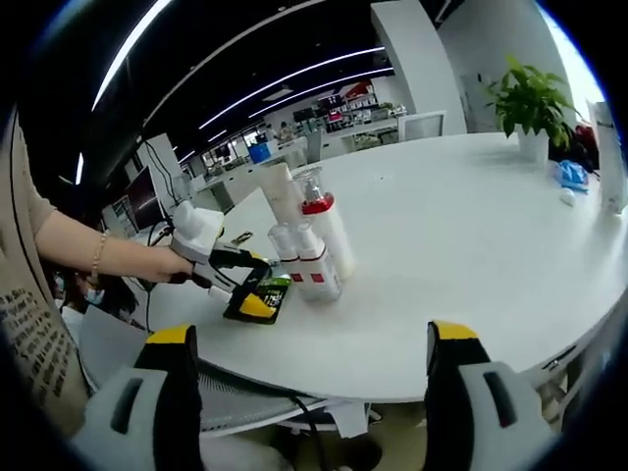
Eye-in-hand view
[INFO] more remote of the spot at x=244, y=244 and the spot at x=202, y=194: spot at x=202, y=194
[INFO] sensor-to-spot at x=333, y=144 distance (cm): 225.8
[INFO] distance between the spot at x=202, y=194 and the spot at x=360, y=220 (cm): 387.5
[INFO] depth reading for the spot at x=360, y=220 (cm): 43.8
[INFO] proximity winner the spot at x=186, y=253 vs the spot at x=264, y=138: spot at x=186, y=253
